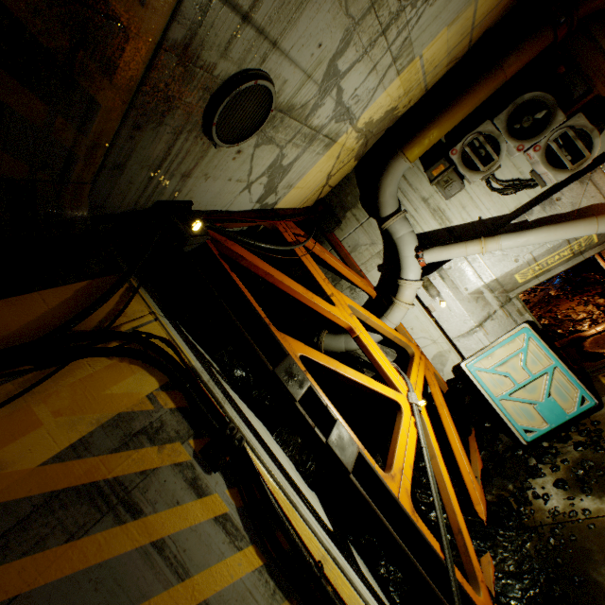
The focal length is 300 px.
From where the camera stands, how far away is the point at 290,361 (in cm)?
382

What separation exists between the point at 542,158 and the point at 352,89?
3872 mm

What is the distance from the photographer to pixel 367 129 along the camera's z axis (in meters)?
5.75

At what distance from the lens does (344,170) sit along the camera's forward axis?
277 inches

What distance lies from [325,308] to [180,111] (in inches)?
143

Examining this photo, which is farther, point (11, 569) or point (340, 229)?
point (340, 229)

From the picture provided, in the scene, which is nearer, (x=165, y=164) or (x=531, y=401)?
(x=165, y=164)

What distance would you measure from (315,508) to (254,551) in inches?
74.0

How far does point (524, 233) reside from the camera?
586 cm

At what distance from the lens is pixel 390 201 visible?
261 inches

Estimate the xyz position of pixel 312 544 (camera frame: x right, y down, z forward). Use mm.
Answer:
(89, 2179, 2719)

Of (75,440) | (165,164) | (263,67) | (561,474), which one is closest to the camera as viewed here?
(75,440)

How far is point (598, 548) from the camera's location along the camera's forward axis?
424 cm

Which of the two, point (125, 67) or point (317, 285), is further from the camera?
point (317, 285)

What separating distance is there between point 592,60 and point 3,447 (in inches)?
359

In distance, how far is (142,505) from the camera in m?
2.01

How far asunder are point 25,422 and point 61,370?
1.21 feet

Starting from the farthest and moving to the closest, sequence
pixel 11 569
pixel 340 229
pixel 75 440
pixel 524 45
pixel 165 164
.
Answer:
pixel 340 229, pixel 524 45, pixel 165 164, pixel 75 440, pixel 11 569

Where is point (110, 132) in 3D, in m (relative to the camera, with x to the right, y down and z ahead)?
(-1.48, -1.31, 2.33)

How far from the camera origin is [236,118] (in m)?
3.02

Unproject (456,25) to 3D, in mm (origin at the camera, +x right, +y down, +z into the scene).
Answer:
(2251, -4066, 4434)

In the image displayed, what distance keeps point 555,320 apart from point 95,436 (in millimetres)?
11675

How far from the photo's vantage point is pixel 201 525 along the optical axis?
2.19 m
